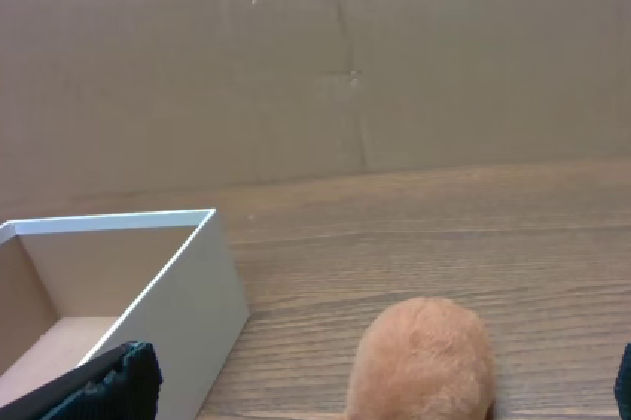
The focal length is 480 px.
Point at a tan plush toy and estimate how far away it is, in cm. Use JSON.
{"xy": [420, 396], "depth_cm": 22.0}
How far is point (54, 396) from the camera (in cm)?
6.9
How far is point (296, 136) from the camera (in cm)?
62.8
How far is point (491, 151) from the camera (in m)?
0.609
